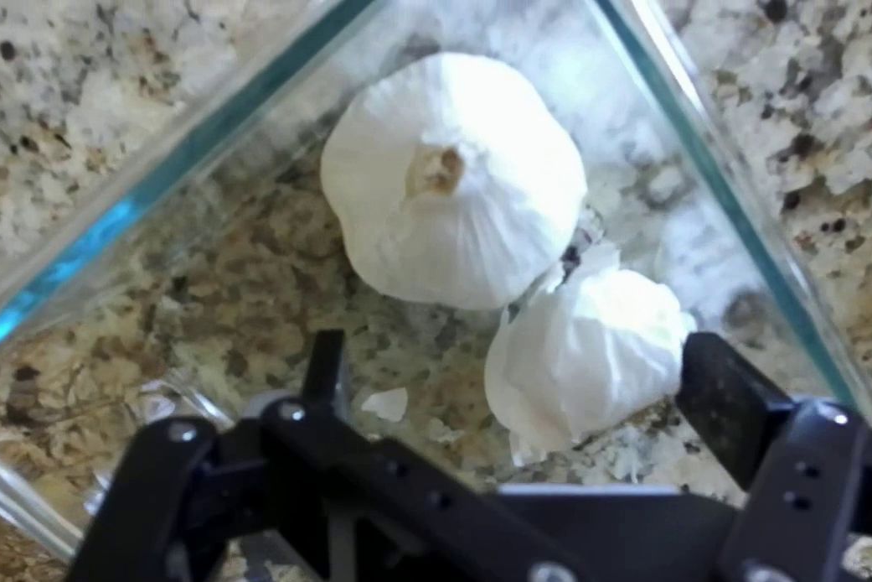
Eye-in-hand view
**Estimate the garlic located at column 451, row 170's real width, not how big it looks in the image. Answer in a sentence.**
The width of the garlic located at column 451, row 170 is 58 millimeters.

